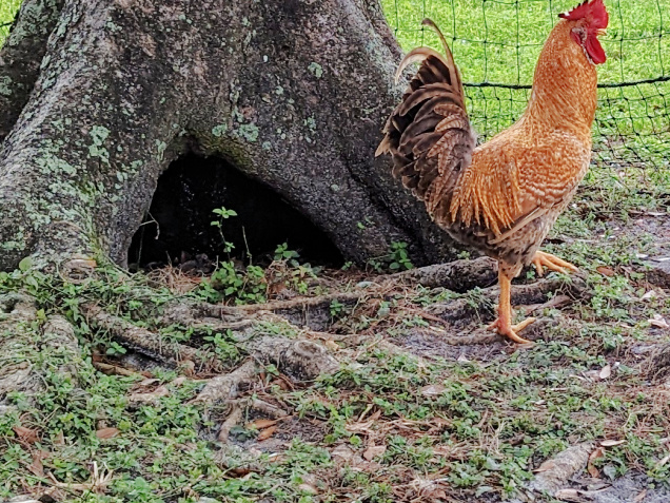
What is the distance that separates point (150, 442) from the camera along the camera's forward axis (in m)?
3.55

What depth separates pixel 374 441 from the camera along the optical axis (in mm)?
3673

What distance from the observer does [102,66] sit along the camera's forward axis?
4833mm

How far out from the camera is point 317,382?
13.2 ft

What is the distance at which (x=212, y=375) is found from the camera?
414 centimetres

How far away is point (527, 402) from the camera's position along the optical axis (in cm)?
394

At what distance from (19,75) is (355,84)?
177 cm

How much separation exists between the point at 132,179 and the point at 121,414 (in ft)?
5.07

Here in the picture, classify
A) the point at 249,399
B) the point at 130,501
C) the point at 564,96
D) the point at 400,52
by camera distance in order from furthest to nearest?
the point at 400,52
the point at 564,96
the point at 249,399
the point at 130,501

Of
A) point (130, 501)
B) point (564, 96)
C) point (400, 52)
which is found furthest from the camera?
point (400, 52)

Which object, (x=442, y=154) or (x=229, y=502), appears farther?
(x=442, y=154)

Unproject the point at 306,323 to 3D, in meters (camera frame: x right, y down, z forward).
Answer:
(-0.14, 0.34, 4.80)

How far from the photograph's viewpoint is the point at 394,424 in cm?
377

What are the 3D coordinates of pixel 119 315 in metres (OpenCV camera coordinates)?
(-0.93, 0.28, 4.41)

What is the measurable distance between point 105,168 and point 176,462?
1.88m

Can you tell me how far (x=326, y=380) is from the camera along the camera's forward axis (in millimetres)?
4027

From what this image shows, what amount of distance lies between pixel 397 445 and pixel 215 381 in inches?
32.4

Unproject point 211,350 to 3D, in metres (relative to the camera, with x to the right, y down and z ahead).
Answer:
(-0.52, 0.42, 4.27)

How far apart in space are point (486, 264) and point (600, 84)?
2484 millimetres

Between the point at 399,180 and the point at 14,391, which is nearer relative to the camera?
the point at 14,391

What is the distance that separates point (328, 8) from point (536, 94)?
4.02 feet

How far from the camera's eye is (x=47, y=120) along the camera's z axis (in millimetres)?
4793

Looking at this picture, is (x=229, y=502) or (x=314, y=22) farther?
(x=314, y=22)
